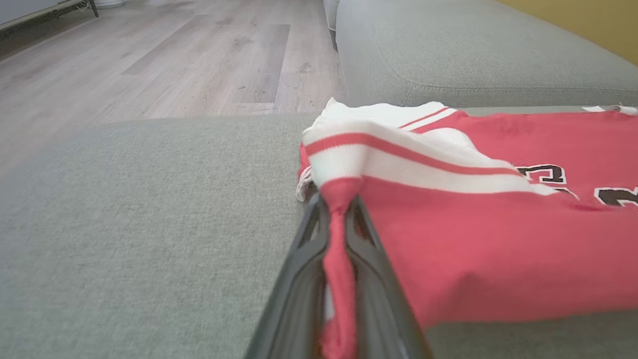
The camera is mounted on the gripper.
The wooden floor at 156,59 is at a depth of sixty inches.
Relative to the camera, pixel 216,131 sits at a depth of twelve inches.
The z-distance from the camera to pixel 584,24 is twenty-eight inches.
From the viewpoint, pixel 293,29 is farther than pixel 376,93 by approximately fifty-four inches.
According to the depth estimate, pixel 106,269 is seven inches from the camera.
